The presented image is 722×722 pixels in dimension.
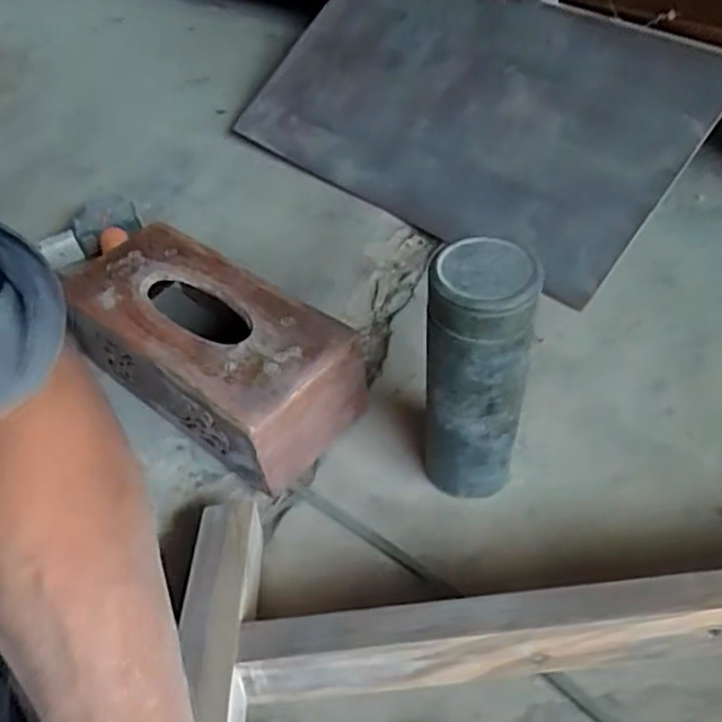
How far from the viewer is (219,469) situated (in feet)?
2.015

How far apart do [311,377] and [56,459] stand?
0.274 metres

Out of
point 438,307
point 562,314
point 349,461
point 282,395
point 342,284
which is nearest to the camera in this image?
point 438,307

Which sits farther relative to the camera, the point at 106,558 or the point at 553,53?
the point at 553,53

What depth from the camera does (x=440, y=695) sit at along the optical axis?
486 mm

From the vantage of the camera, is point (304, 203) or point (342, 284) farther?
point (304, 203)

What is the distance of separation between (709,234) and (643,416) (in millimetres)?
281

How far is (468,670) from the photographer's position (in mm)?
440

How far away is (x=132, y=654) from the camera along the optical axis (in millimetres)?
284

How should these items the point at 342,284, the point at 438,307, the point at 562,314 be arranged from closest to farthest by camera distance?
the point at 438,307
the point at 562,314
the point at 342,284

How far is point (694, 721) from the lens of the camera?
46.5cm

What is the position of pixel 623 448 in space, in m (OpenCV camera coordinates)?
(0.222, 0.074, 0.608)

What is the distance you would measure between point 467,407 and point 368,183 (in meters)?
0.452

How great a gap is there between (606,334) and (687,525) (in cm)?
20.0

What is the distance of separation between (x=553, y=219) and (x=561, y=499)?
320mm

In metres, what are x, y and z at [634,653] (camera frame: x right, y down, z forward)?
(0.168, 0.180, 0.442)

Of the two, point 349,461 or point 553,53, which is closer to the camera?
point 349,461

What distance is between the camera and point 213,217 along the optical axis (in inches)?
35.28

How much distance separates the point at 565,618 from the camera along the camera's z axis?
0.432 meters

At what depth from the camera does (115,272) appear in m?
0.652

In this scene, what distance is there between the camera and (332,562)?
551 mm

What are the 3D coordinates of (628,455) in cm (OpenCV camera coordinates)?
(22.5, 7.9, 60.4)

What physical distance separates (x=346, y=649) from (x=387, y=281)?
17.04 inches
